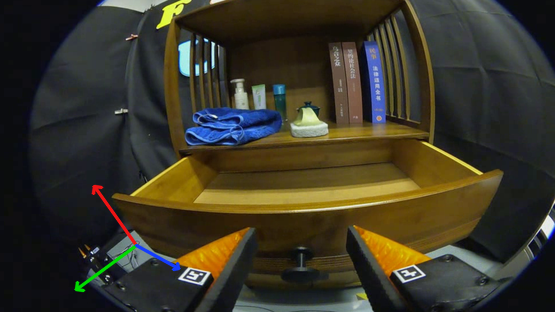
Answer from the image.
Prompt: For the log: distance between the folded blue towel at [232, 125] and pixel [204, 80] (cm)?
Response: 23.0

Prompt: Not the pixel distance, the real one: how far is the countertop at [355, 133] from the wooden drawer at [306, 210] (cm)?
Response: 26.5

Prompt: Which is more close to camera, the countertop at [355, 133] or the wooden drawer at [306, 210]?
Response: wooden drawer

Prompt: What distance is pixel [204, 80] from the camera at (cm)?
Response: 46.5

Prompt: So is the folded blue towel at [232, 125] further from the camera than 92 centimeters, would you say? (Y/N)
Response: N

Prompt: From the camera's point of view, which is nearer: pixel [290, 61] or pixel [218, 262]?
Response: pixel [218, 262]

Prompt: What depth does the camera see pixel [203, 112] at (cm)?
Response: 42.5

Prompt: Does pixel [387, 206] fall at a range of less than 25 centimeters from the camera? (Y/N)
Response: Y

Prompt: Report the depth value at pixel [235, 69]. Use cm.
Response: 63.3

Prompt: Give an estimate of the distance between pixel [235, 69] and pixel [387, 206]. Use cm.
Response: 70.9

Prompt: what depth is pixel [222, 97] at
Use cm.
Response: 59.5

